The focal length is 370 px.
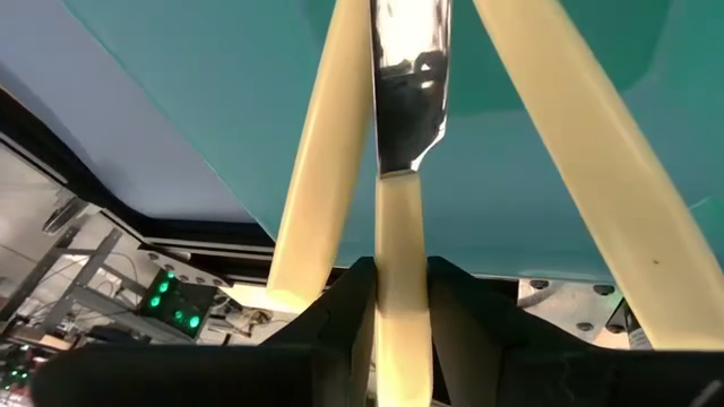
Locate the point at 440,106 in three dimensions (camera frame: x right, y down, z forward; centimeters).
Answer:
(1.7, -2.4, 8.5)

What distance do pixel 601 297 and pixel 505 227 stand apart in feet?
0.222

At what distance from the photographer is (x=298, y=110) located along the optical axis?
0.168 m

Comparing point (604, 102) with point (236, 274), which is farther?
point (236, 274)

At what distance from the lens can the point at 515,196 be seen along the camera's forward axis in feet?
0.597

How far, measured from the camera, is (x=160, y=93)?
179 millimetres

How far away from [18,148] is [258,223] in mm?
149

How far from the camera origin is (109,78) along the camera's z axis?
177mm

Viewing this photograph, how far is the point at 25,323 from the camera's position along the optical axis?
2662 mm

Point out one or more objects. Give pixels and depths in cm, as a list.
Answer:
- pale yellow knife (398, 170): 9.3 cm

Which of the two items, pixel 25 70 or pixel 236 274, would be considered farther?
pixel 236 274

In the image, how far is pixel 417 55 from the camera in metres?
0.079

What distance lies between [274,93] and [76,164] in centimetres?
17.5

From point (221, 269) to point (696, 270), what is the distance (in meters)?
0.315

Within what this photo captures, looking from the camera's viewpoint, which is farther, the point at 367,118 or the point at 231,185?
the point at 231,185

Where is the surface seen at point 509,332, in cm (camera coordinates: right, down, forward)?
(2.5, 2.2, 6.3)

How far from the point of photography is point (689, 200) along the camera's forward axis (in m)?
0.161

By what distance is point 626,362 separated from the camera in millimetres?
35
